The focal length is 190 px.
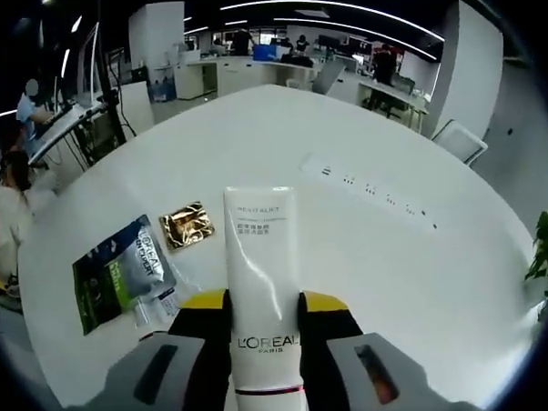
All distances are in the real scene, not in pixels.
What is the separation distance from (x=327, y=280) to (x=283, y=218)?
120mm

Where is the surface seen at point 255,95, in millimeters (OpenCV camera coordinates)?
(-68, -422, 652)

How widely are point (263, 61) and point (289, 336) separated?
2.629 metres

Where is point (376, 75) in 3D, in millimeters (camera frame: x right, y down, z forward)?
(1823, -2277, 2458)

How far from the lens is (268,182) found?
0.296 m

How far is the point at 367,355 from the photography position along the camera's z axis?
0.046m

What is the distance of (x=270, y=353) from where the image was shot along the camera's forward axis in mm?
85

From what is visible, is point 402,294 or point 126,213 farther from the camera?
point 126,213

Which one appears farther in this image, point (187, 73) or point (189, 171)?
point (187, 73)

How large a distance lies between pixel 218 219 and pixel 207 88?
3.691 meters

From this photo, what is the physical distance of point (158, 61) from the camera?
245.3 cm

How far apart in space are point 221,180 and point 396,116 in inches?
131.59

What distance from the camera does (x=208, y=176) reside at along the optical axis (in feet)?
0.978

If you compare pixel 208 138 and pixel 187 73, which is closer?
pixel 208 138

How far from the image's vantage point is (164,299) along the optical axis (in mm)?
159

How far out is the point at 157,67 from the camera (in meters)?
2.545

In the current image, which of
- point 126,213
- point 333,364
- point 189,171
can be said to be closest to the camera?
point 333,364

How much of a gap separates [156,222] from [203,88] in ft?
12.007

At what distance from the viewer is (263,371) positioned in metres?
0.081

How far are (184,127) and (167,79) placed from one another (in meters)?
3.677

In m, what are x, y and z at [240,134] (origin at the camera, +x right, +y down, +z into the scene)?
(-0.073, -0.160, 0.406)

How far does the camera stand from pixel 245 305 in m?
0.097

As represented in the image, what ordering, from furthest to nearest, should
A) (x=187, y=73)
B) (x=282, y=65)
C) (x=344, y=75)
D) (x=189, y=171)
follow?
(x=187, y=73) → (x=282, y=65) → (x=344, y=75) → (x=189, y=171)
